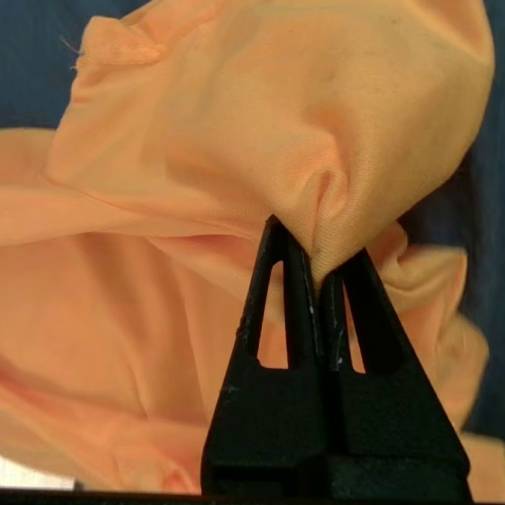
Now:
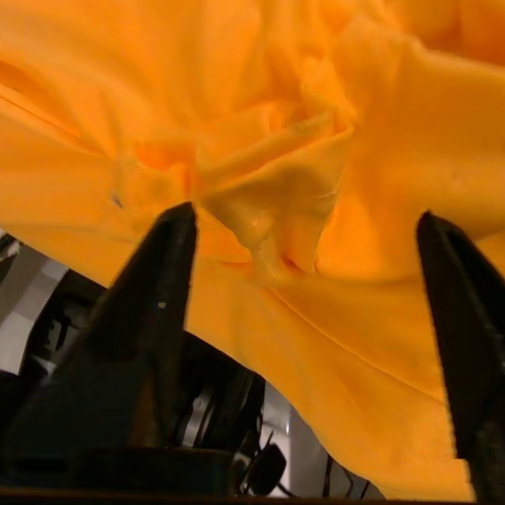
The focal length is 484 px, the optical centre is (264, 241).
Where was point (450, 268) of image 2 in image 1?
on the gripper
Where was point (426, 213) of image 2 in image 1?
on the gripper
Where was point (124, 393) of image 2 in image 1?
on the gripper
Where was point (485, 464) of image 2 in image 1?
on the gripper
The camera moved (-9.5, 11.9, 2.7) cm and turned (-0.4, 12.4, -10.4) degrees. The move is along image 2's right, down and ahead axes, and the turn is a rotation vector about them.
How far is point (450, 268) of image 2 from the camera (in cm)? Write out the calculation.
In image 1: it moves with the camera, so can't triangulate
Depth: about 10.0 cm
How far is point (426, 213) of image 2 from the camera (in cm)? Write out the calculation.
In image 1: it moves with the camera, so can't triangulate
Depth: about 11.6 cm
